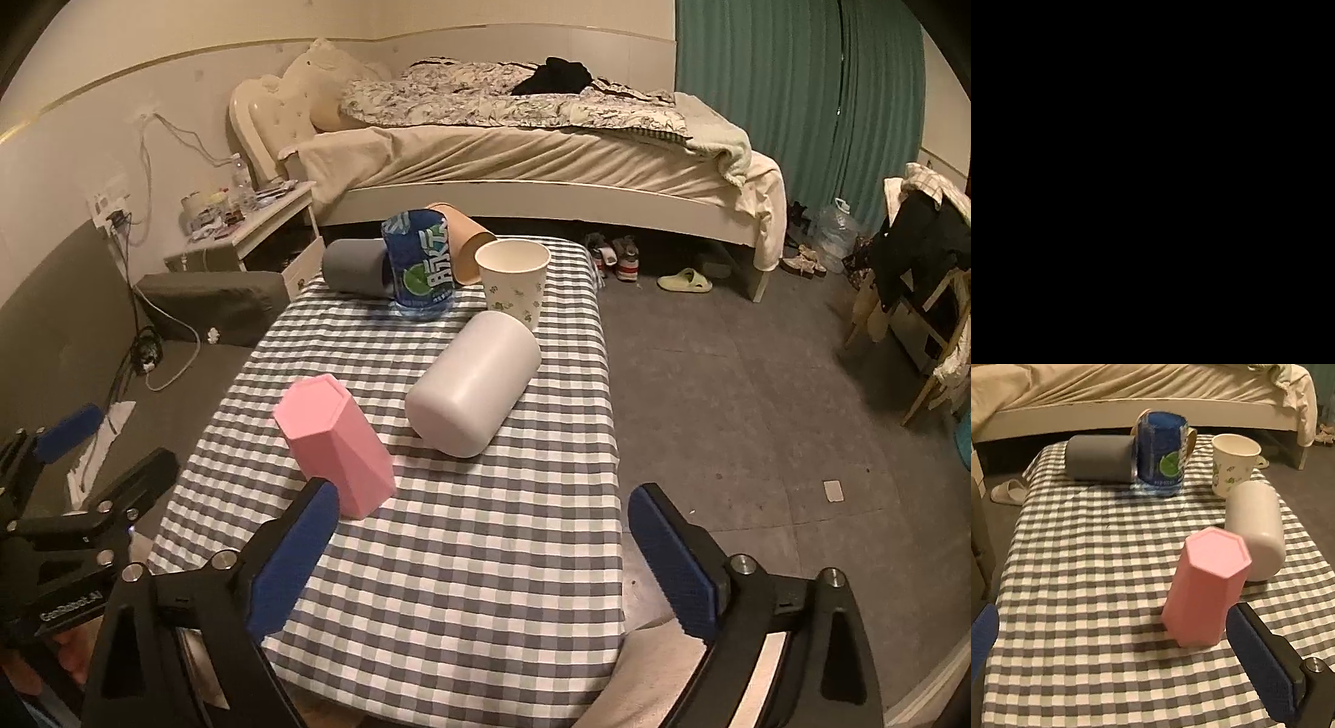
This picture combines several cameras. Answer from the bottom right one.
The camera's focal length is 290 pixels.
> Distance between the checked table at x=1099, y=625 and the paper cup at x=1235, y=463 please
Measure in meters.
0.267 m
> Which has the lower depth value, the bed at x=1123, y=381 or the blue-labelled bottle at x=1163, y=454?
the blue-labelled bottle
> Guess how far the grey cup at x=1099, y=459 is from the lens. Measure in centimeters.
41.0 cm
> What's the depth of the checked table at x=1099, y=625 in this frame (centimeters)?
26.2 cm
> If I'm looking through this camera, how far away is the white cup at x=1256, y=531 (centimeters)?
25.9 cm
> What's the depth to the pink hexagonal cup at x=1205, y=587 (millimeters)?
196 mm
